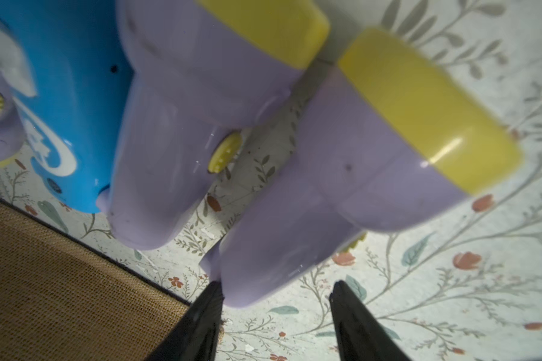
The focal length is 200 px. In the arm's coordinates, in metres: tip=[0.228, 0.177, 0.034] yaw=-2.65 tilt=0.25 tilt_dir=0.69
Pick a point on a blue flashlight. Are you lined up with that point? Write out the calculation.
Blue flashlight: pixel (68, 109)
Going straight down, the gripper lands at: (293, 243)
Error right in the picture ≈ -0.074 m
Error up in the picture ≈ 0.075 m
Picture right, in the arm's axes = (cos(yaw), sin(yaw)) = (cos(-2.65), sin(-2.65)) = (-0.882, -0.472)
Picture up, in the arm's axes = (-sin(yaw), cos(yaw)) = (0.472, -0.882)
Move = error right · picture right + error up · picture up = -0.074 · (-0.882, -0.472) + 0.075 · (0.472, -0.882) = (0.101, -0.031) m
Goal = tip + move = (0.228, 0.177) + (0.101, -0.031) = (0.329, 0.146) m
Distance to move = √(0.101² + (-0.031)²) = 0.106 m
Lined up (within 0.02 m)? 0.106 ≥ 0.02, so no
